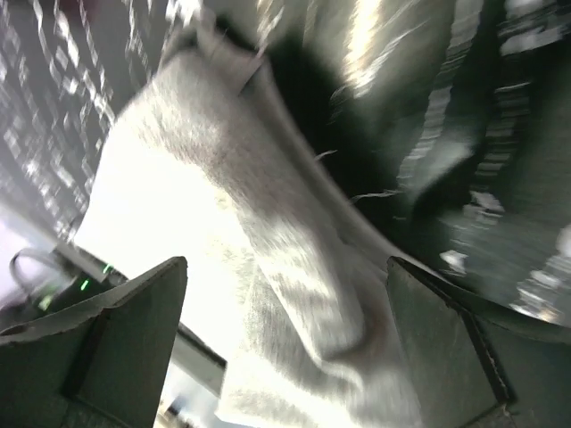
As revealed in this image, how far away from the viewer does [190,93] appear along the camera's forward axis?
13.0cm

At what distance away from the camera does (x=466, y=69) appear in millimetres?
115

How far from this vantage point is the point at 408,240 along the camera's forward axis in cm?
16.9

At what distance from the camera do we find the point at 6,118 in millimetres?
367

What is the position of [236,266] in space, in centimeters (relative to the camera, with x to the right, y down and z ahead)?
(-3.1, 2.9, 20.7)

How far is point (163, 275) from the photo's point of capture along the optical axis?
12.2 cm

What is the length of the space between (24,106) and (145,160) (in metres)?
0.27

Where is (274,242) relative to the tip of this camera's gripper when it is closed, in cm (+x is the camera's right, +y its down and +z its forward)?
(-0.4, -1.0, -1.3)

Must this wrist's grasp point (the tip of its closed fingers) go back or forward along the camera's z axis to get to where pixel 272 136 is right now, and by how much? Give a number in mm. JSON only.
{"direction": "forward", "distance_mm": 30}

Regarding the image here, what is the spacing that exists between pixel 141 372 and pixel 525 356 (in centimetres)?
9.9

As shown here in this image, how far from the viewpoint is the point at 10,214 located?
632 mm

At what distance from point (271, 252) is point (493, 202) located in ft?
0.29

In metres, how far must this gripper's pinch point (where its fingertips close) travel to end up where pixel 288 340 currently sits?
0.04

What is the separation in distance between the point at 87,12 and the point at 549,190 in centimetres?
24.9

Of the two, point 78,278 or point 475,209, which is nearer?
point 475,209

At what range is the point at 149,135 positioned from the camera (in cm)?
14.1

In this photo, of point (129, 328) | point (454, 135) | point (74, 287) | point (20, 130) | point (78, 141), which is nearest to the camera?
point (129, 328)

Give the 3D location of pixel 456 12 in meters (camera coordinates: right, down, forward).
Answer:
(0.052, -0.064, 0.108)

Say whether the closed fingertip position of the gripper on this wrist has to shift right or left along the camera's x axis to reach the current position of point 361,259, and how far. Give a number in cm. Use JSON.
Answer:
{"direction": "right", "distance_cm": 3.9}

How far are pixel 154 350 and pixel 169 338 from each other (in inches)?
0.57

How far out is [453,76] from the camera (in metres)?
0.12

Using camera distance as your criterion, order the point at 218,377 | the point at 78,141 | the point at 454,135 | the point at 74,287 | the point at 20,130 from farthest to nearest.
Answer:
1. the point at 74,287
2. the point at 218,377
3. the point at 20,130
4. the point at 78,141
5. the point at 454,135

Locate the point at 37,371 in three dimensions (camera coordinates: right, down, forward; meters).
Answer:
(-0.045, 0.027, 0.062)

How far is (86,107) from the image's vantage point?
0.865 ft

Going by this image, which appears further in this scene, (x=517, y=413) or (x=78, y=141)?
(x=78, y=141)

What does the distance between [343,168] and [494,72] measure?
0.07 metres
